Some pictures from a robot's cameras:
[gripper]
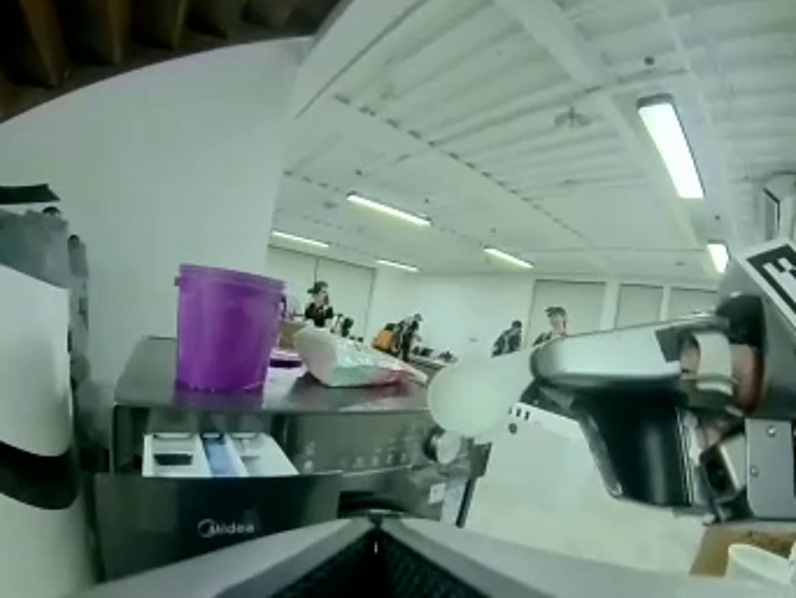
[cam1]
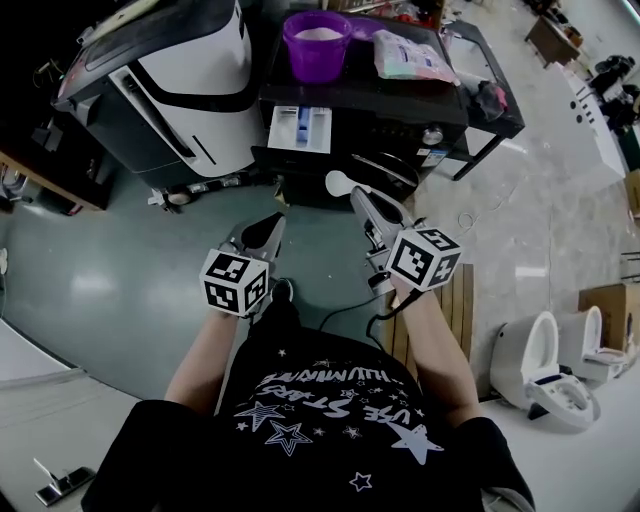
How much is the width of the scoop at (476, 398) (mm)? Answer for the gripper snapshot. 52 millimetres
